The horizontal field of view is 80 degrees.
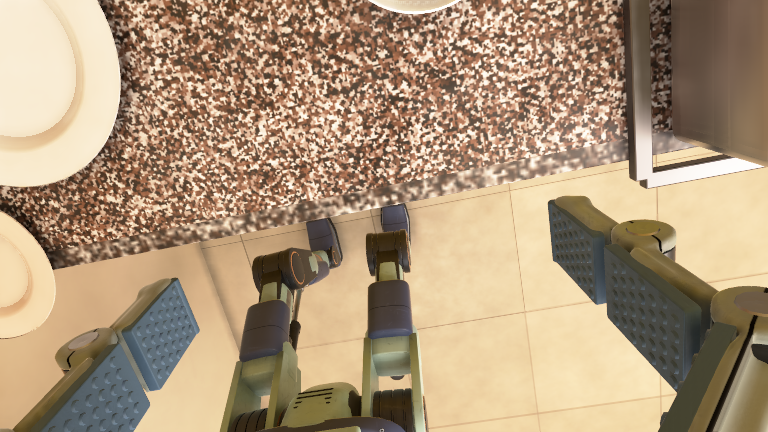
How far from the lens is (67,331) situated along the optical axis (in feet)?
3.136

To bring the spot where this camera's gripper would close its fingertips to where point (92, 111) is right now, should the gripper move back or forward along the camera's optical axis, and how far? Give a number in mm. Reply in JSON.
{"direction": "forward", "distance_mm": 283}

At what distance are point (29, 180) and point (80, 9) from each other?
0.617 ft

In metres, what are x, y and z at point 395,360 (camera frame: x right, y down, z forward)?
(0.021, 0.261, 0.822)

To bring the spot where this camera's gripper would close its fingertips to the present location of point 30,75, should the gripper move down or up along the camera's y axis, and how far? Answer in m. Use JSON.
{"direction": "up", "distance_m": 0.160}

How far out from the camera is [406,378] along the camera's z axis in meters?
1.704

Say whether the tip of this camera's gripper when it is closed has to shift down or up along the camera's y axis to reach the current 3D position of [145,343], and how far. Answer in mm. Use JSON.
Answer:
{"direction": "down", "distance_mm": 21}

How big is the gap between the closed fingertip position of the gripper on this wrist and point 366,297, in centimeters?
145.1

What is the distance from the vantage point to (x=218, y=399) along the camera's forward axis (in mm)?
1489

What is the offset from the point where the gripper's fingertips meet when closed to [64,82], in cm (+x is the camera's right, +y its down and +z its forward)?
(-31.4, -15.3, 28.6)

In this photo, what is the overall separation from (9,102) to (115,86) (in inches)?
4.86

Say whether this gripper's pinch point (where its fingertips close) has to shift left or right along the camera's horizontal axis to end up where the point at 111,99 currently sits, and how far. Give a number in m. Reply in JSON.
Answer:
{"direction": "left", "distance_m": 0.262}

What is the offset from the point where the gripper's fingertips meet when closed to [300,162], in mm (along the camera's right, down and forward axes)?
(-81, -76, 310)

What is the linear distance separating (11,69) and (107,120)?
0.108 m

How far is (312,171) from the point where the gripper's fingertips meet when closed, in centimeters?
32.7

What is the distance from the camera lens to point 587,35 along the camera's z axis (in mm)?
430

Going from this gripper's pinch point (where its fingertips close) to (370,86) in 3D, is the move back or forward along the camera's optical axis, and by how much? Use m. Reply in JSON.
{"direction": "forward", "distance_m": 0.281}

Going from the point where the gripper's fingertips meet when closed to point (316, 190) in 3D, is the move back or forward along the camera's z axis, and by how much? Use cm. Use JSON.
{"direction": "forward", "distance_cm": 31.9}

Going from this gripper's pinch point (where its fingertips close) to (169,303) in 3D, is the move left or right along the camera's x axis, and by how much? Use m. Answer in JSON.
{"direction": "left", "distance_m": 0.069}

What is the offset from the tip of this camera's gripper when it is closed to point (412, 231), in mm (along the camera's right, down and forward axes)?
(101, 32, 1337)
